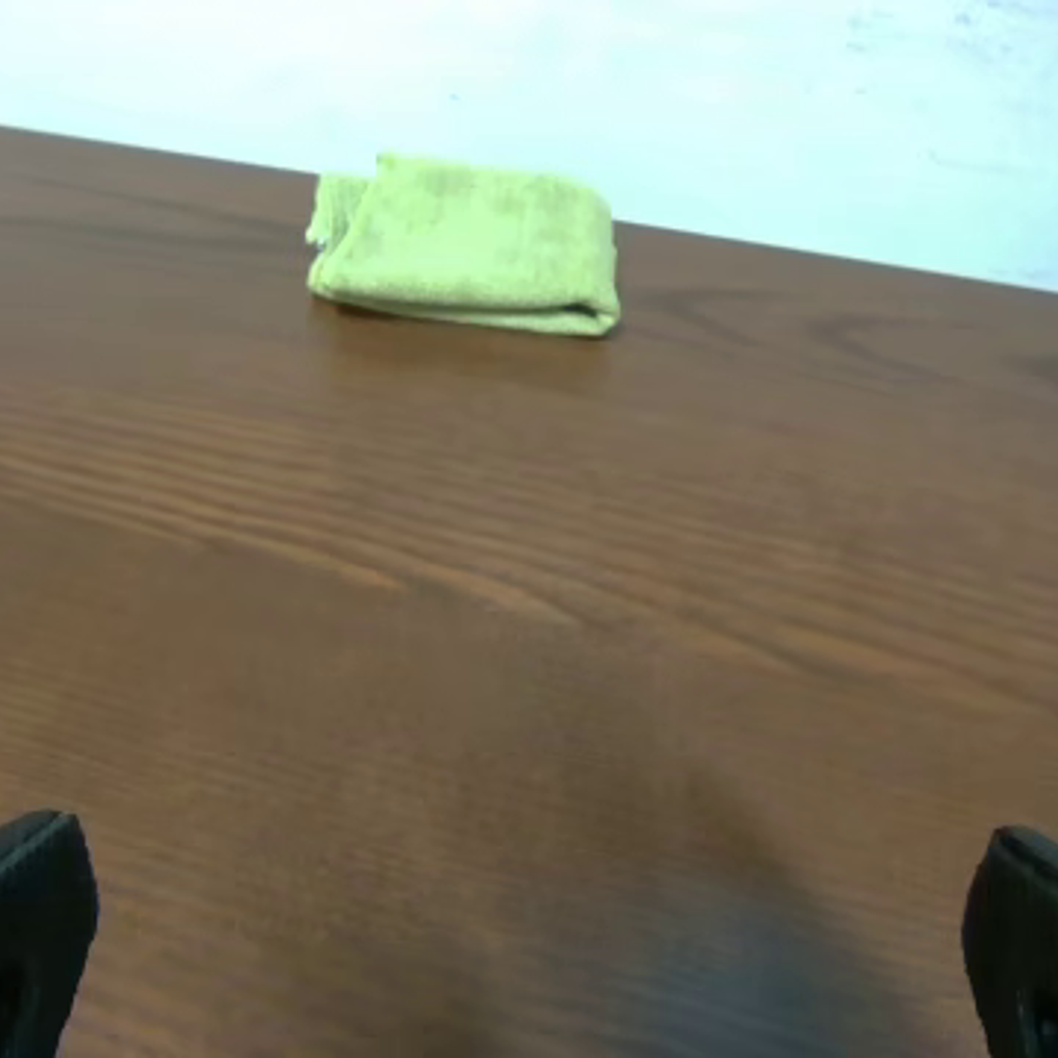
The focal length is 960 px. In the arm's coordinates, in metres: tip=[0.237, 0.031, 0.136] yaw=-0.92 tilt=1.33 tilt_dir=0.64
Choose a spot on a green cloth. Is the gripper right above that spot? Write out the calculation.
Green cloth: pixel (462, 245)
Where the gripper would land: below the picture
Gap right in the picture ≈ -0.024 m
Gap up in the picture ≈ 0.404 m
Picture right, in the arm's axes = (cos(yaw), sin(yaw)) = (cos(-0.92), sin(-0.92)) = (0.606, -0.796)
Picture up, in the arm's axes = (-sin(yaw), cos(yaw)) = (0.796, 0.606)
Move = gap right × picture right + gap up × picture up = -0.024 × (0.606, -0.796) + 0.404 × (0.796, 0.606) = (0.307, 0.264) m
Goal = tip + move = (0.237, 0.031) + (0.307, 0.264) = (0.544, 0.295) m
Distance to move = √(0.307² + 0.264²) = 0.405 m
Lined up (within 0.02 m)? 0.405 ≥ 0.02, so no
